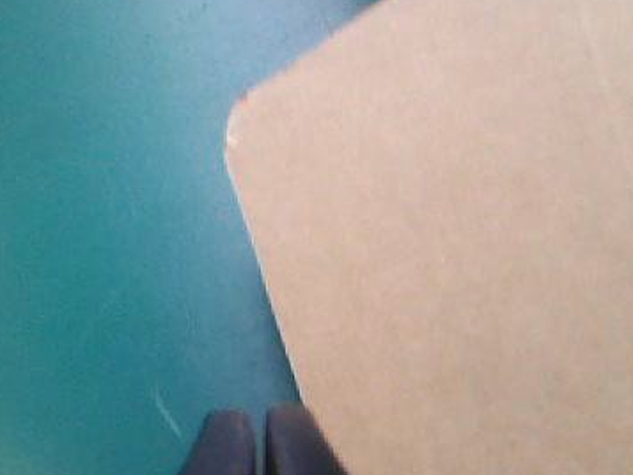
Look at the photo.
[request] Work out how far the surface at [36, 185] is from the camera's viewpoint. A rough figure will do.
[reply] roughly 0.31 m
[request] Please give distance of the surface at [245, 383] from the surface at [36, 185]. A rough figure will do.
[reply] roughly 0.10 m
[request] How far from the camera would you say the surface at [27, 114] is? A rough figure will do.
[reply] roughly 0.31 m
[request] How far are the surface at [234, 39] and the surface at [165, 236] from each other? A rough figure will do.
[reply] roughly 0.08 m
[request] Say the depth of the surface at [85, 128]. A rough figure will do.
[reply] roughly 0.31 m
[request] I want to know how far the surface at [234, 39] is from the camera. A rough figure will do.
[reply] roughly 0.32 m
